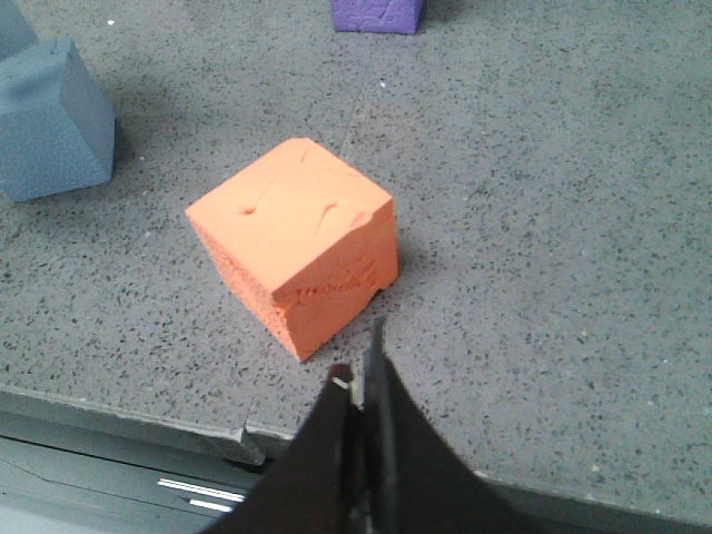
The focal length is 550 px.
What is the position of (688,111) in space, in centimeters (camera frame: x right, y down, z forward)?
(18.9, -8.0, 31.1)

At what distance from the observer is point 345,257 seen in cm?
21.6

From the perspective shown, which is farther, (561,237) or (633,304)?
(561,237)

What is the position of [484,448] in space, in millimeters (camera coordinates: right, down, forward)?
(51, 76, 214)

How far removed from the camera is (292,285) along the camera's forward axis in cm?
20.1

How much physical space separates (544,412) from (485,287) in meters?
0.062

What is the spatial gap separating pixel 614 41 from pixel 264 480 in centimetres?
37.4

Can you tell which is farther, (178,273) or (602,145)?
(602,145)

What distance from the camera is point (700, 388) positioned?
0.219m

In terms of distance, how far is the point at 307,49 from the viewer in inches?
15.22

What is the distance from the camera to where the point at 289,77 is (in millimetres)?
369

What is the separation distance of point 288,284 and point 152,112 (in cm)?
22.1

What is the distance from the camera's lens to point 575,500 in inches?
7.93

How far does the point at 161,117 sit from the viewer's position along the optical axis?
14.08 inches

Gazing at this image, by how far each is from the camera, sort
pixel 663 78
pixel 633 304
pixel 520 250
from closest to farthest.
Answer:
pixel 633 304 < pixel 520 250 < pixel 663 78

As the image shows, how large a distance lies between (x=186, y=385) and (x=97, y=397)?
0.040 m

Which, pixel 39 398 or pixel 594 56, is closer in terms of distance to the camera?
pixel 39 398

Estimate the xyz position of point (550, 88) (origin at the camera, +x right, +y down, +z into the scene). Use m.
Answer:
(0.120, -0.101, 0.335)

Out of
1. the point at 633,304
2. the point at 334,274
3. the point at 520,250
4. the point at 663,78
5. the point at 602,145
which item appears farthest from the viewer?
the point at 663,78

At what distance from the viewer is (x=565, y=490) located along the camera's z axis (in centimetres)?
20.2

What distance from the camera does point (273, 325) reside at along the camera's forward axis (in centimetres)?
23.7

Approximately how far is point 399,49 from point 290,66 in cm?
7.5

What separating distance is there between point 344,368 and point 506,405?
13.7 centimetres
